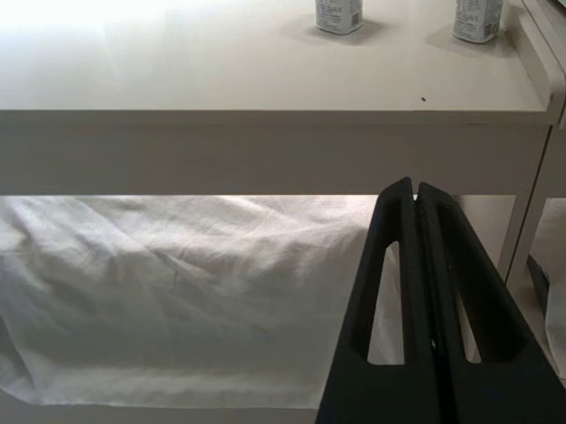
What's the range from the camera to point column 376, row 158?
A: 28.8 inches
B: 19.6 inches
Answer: B
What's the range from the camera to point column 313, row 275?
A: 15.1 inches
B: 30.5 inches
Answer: B
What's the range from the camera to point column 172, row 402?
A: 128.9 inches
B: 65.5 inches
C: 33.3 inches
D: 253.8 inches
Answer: C
